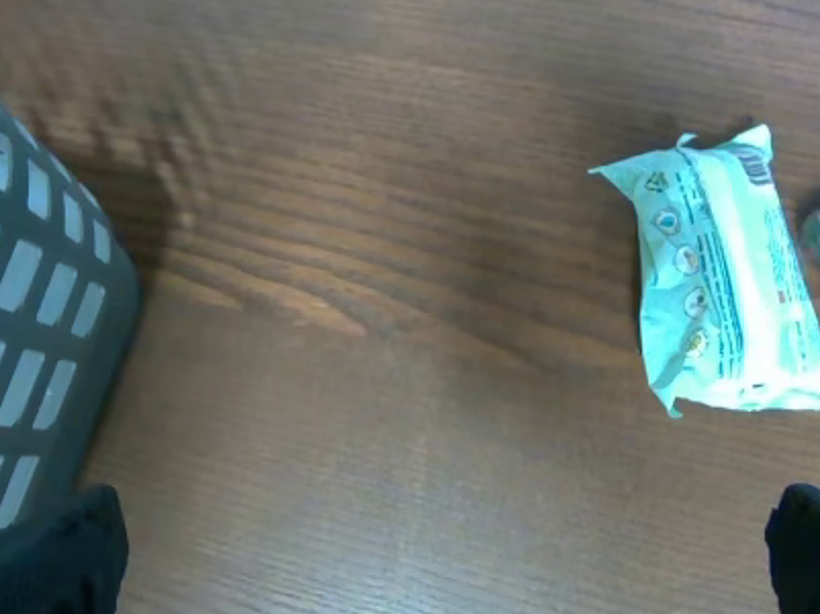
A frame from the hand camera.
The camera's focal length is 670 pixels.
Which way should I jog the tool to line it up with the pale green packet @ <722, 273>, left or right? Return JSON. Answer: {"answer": "right"}
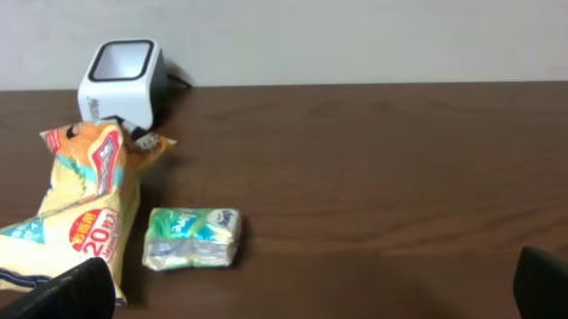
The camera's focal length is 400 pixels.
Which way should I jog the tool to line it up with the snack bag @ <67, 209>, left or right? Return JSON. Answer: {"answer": "left"}
